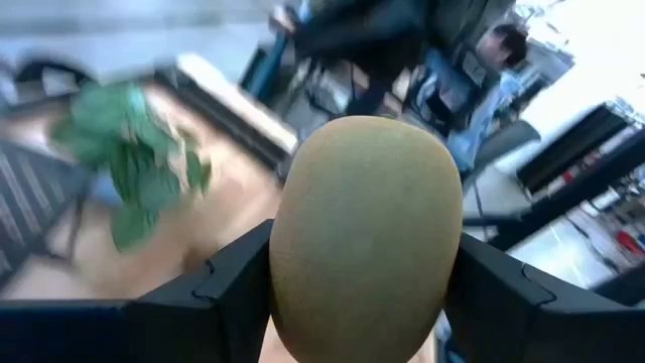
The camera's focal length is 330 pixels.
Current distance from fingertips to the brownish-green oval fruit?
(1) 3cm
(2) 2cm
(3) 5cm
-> 1
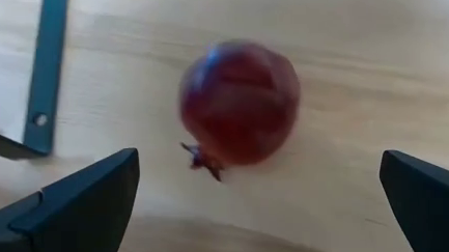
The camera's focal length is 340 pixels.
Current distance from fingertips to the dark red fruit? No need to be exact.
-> 3cm.
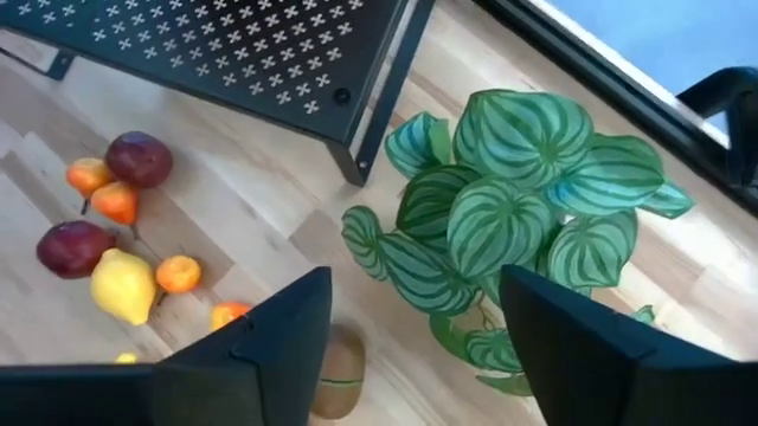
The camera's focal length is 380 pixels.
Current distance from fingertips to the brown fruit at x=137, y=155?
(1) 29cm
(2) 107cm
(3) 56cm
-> 1
